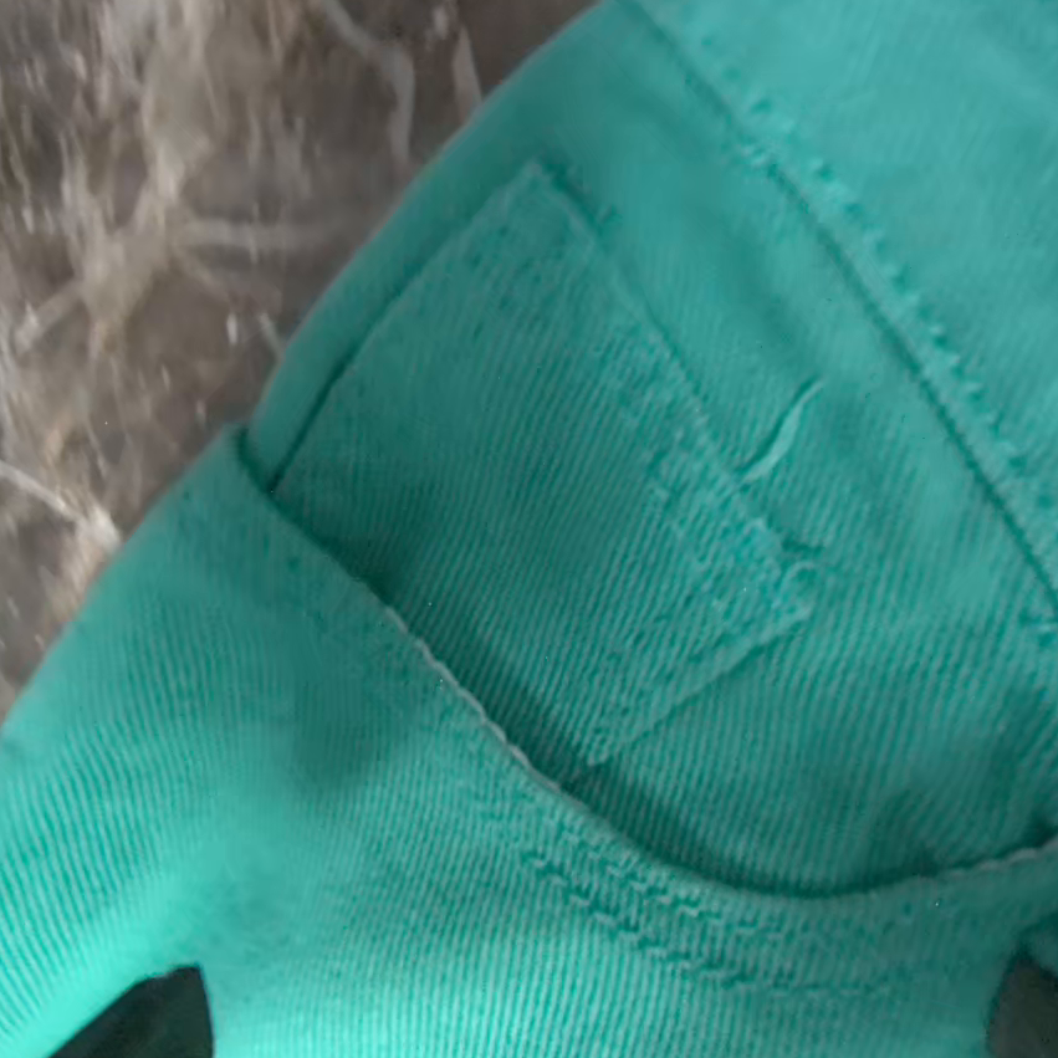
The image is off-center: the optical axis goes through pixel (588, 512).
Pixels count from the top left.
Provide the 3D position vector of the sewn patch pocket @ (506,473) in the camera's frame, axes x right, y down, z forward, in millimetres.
-11, -7, 108

